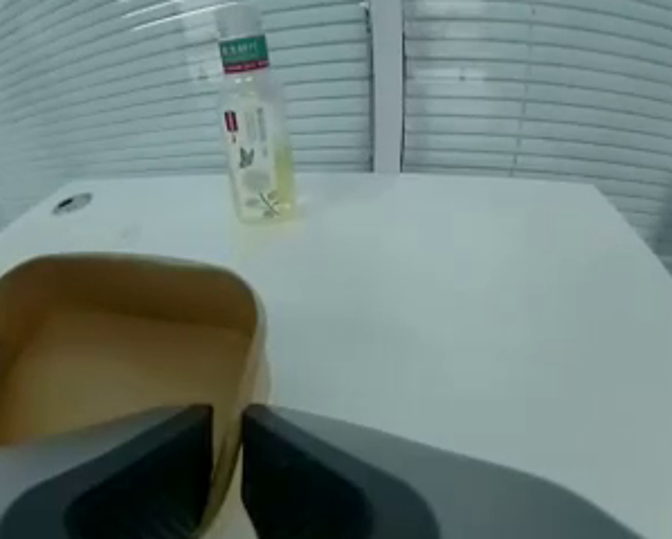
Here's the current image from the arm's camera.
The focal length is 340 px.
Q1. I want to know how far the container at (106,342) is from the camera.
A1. Maybe 6.0 inches.

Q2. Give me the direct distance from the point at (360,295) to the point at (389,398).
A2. Looks like 3.2 inches.

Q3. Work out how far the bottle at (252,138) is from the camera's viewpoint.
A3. Looks like 10.5 inches.

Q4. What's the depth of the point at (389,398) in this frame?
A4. 7.5 inches, roughly.

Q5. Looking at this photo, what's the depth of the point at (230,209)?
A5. Its depth is about 13.8 inches.

